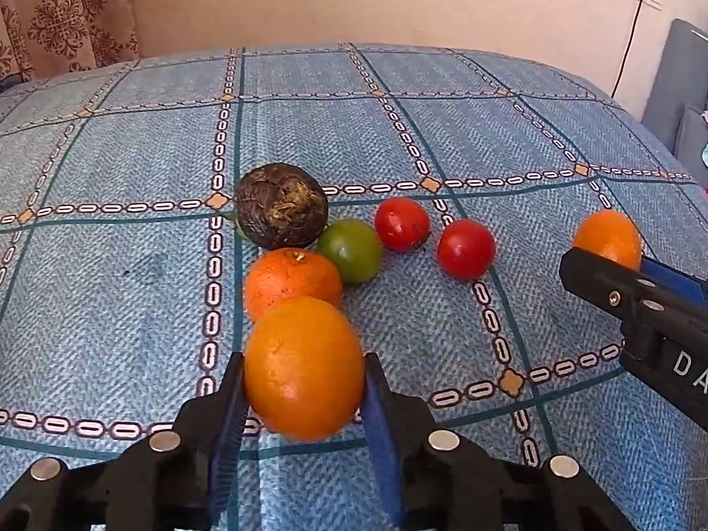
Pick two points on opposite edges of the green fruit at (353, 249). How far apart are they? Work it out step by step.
Actual span ≈ 3.0 cm
Edge pixels: (330, 222), (375, 274)
Apparent span = √((375 − 330)² + (274 − 222)²) = 69 px
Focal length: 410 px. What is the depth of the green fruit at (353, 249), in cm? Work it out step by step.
Depth = focal length × actual span ÷ apparent span = 410 × 3.0 ÷ 69 = 17.8 cm
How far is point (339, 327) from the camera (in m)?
0.110
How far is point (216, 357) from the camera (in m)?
0.159
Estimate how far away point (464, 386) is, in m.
0.149
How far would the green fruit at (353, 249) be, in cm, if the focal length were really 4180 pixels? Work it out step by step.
Depth = focal length × actual span ÷ apparent span = 4180 × 3.0 ÷ 69 = 181.7 cm
